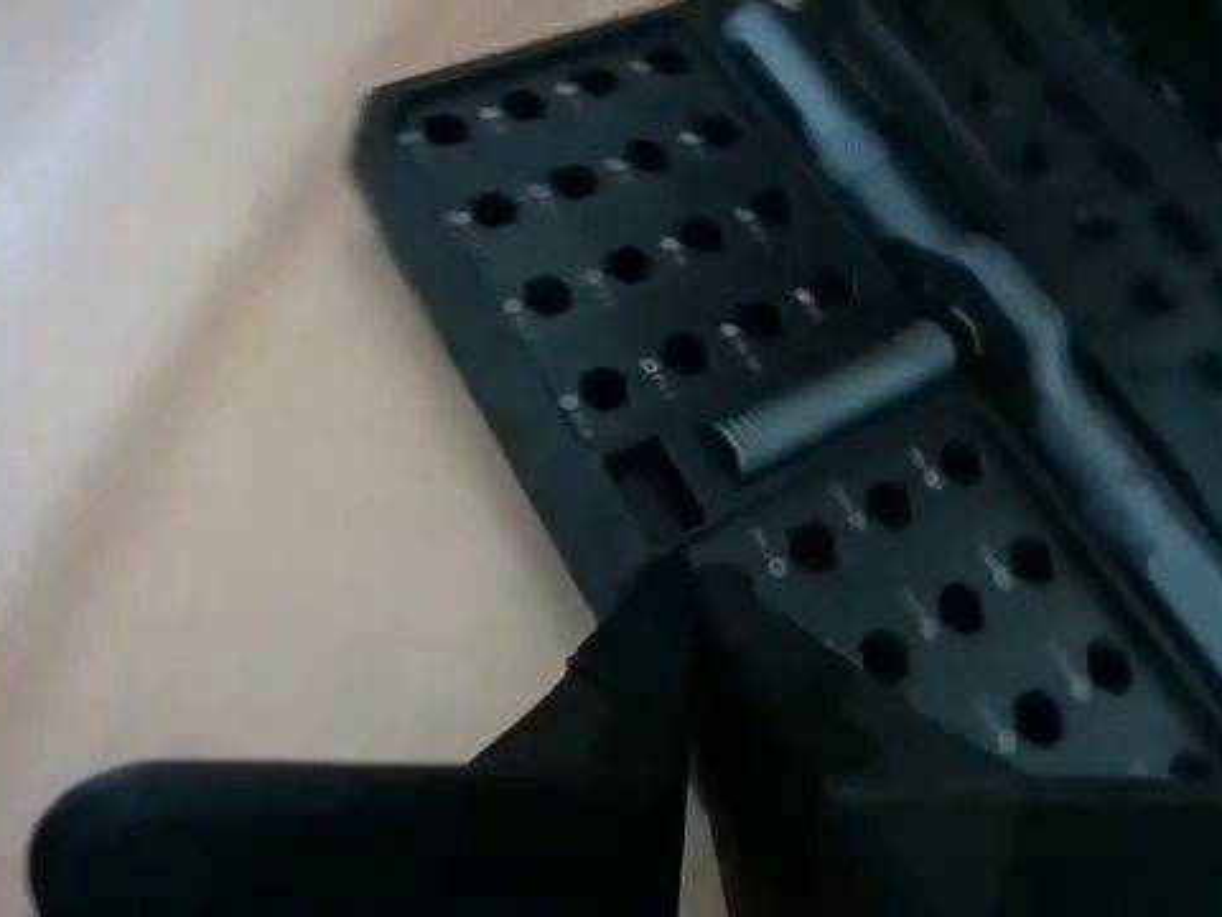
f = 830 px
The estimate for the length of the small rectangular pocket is 0.015 m.
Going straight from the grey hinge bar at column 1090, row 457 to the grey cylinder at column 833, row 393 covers 0.042 m.
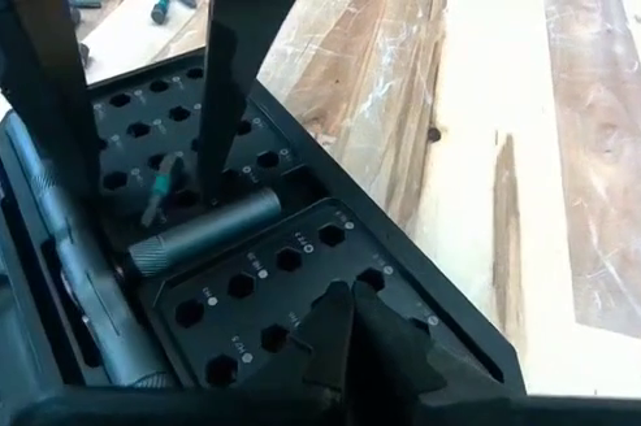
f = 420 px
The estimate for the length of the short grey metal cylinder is 0.044 m.
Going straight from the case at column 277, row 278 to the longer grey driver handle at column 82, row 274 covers 0.051 m.
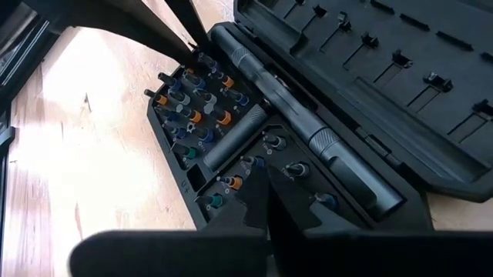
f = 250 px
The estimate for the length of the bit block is 0.046 m.
